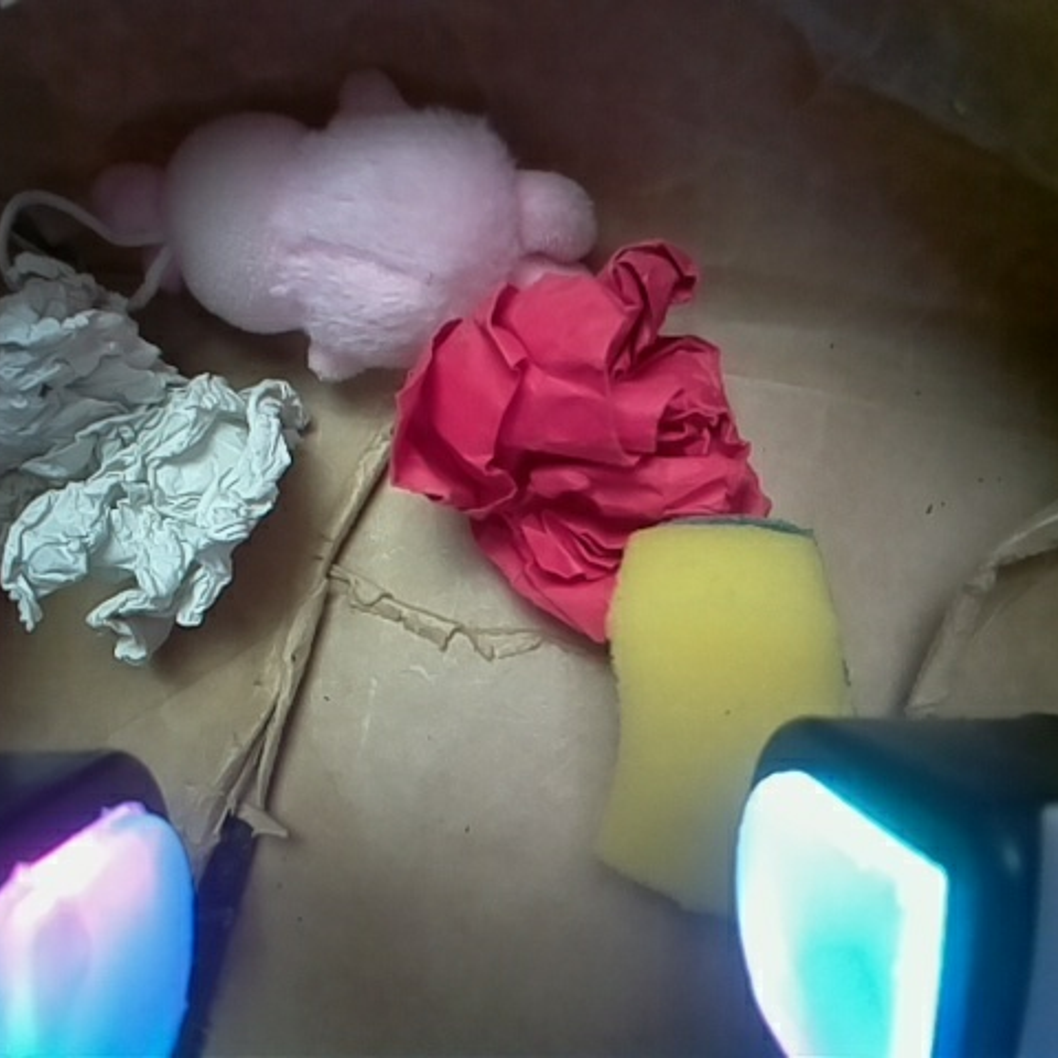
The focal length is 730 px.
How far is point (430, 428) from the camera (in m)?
0.111
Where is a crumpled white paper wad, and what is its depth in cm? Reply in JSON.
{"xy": [122, 470], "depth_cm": 12.5}
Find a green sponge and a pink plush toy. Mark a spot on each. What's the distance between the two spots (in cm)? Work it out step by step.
Green sponge: at (717, 682), depth ≈ 9.3 cm
Pink plush toy: at (349, 223), depth ≈ 11.7 cm
Difference across the image ≈ 8.6 cm
Depth difference = 11.7 − 9.3 = 2.4 cm
Straight-line distance = √(difference across the image² + depth difference²) = √(8.6² + 2.4²) = 8.9 cm
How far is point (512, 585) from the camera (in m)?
0.140
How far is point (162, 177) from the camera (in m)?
0.129
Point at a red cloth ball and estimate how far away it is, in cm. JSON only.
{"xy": [580, 433], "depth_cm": 10.2}
